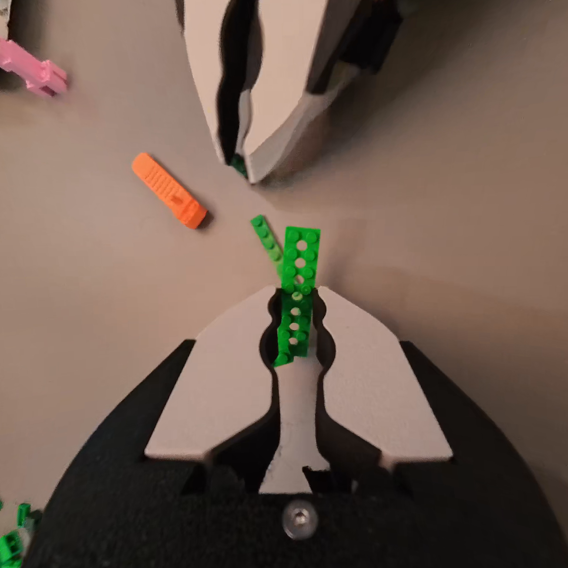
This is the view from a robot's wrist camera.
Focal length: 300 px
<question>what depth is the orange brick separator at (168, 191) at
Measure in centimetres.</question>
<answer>20.5 cm.</answer>
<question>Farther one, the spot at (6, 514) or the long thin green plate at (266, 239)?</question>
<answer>The spot at (6, 514).</answer>
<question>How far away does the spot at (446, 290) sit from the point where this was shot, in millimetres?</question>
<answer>145 mm.</answer>
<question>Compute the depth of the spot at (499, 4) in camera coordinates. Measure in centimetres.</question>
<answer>15.7 cm.</answer>
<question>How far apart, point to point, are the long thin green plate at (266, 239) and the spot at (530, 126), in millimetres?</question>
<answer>140 mm.</answer>
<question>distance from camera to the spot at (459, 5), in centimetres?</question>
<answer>16.4 cm.</answer>
